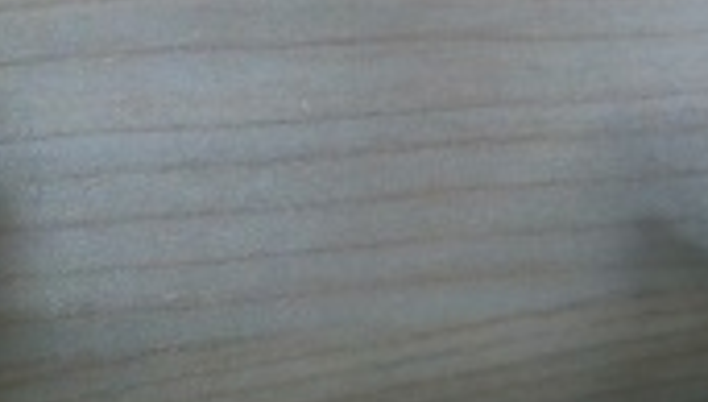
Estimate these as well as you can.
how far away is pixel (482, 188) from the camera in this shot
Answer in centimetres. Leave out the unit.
10.8
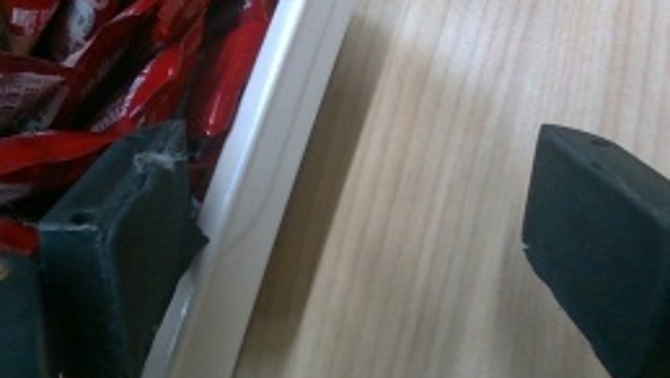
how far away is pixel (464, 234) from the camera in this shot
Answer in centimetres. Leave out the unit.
14.6
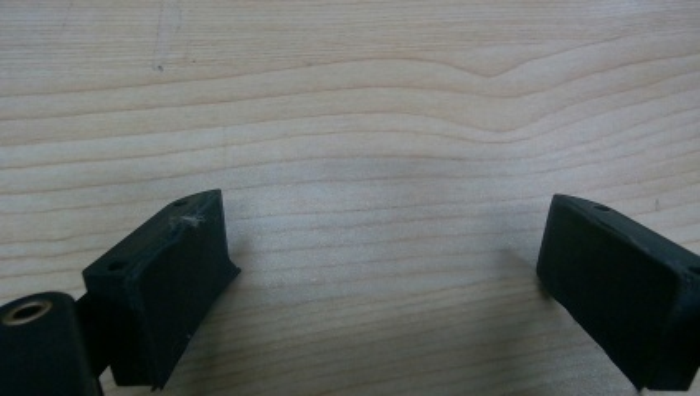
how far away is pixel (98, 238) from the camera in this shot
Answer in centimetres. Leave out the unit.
10.5
